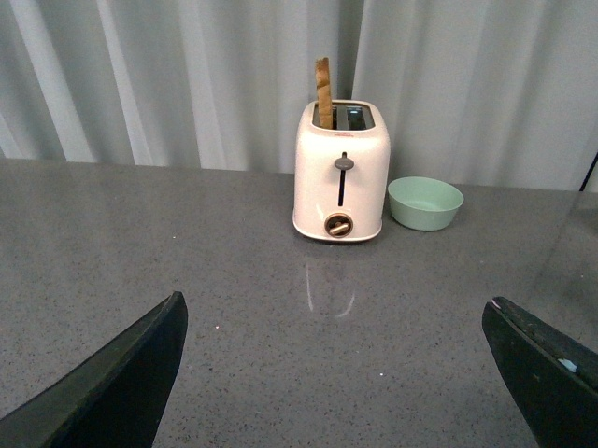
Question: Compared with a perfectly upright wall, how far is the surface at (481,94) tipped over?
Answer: 2°

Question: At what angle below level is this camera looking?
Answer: 31°

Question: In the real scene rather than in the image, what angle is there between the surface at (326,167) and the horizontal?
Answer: 86°

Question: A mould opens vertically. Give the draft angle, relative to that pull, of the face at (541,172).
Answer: 4°

